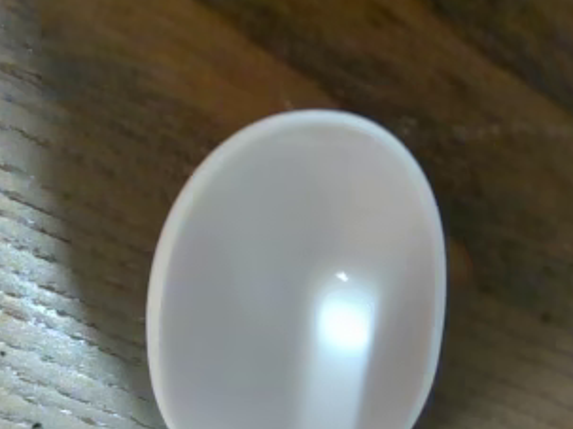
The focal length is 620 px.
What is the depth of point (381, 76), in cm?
6.1
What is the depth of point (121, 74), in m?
0.061
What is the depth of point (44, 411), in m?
0.086
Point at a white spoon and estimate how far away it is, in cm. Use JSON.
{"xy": [297, 278], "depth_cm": 7.0}
